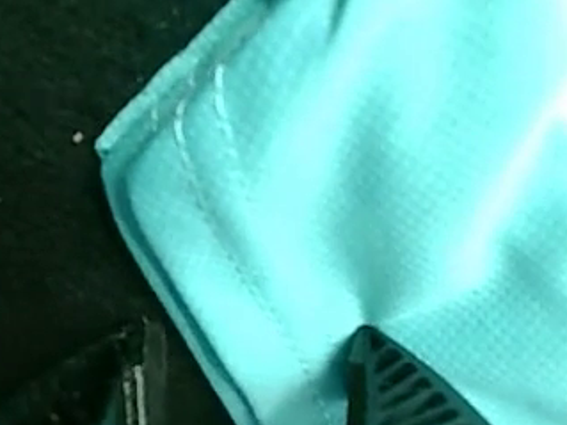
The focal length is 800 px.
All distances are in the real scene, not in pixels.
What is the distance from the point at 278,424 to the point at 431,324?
0.099 feet

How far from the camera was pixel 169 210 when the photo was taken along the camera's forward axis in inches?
4.79

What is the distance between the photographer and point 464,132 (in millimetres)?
118

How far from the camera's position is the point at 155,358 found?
0.432 feet

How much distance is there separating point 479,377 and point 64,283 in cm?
6.7

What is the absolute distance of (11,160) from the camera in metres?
0.120

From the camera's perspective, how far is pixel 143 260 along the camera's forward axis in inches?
4.95

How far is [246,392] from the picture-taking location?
0.132m

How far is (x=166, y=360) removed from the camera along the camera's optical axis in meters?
0.132

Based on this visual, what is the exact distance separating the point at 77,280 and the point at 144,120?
31 millimetres

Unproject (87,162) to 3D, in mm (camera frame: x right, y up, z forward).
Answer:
(-30, 8, 121)

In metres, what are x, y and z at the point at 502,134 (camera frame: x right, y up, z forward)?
(0.031, 0.011, 0.118)

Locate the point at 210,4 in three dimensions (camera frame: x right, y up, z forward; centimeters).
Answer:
(-1.0, 2.9, 11.2)

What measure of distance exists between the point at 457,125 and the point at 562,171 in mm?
17

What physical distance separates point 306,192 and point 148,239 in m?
0.025

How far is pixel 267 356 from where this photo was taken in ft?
0.430

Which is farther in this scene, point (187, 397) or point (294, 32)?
point (187, 397)

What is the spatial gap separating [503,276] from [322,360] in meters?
0.030

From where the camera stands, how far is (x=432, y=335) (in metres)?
0.127
